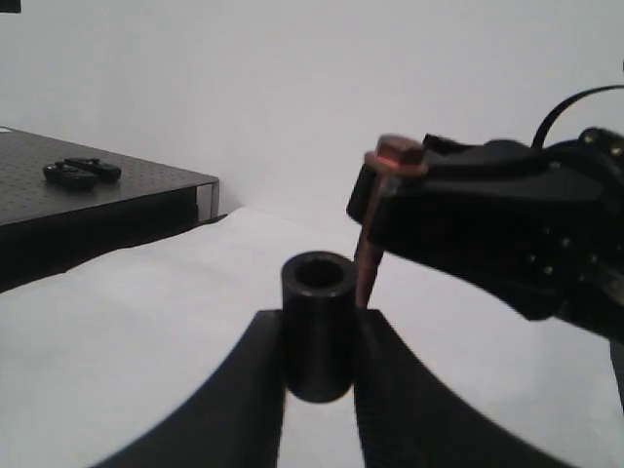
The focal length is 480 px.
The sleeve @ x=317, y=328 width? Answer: 1.7 cm.
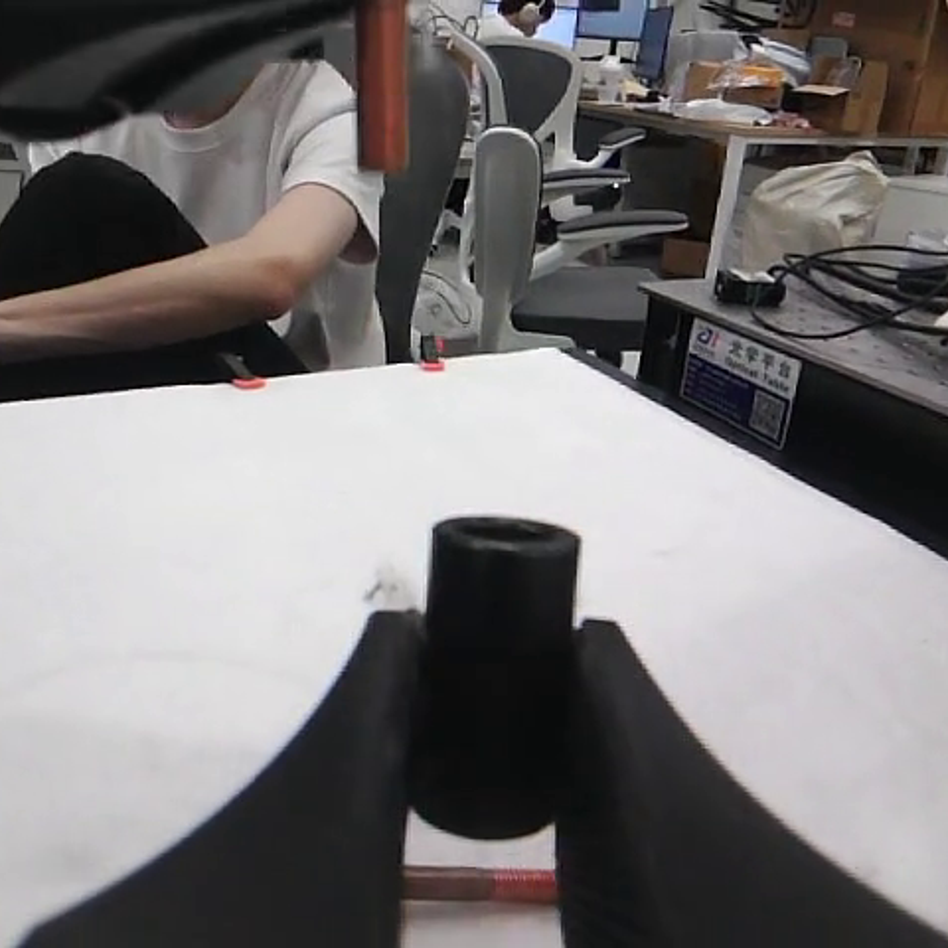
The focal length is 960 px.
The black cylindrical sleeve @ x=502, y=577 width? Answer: 1.6 cm.
